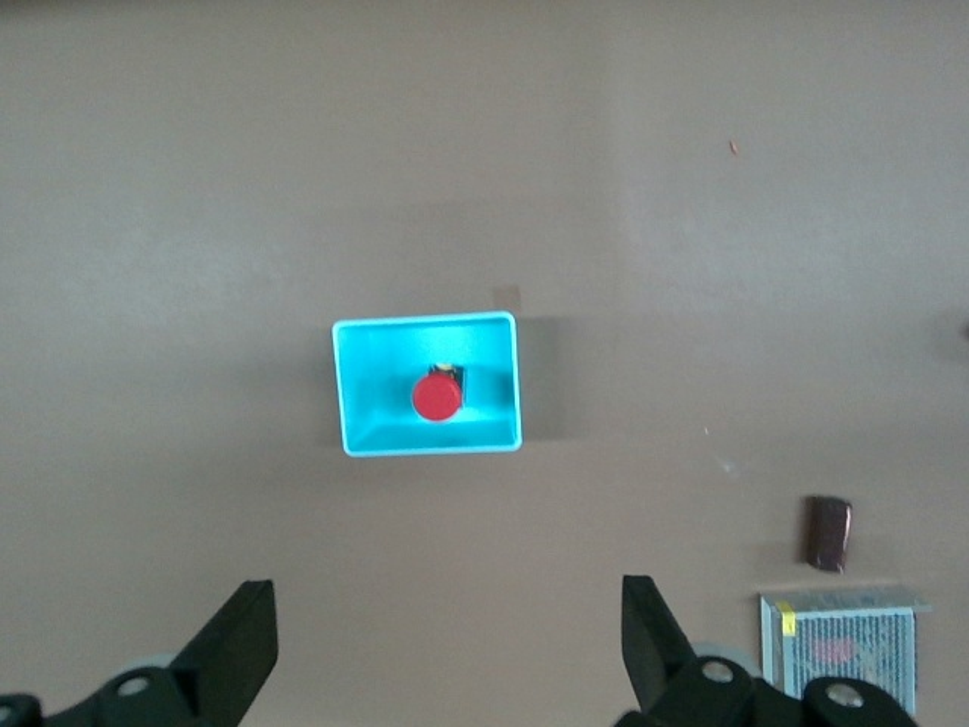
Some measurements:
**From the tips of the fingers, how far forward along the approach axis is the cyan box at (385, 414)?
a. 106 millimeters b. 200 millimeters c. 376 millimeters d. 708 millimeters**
c

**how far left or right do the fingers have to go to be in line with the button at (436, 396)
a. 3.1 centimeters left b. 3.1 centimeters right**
a

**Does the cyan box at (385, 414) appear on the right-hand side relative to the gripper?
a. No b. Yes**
a

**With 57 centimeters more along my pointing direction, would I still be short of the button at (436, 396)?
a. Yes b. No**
b

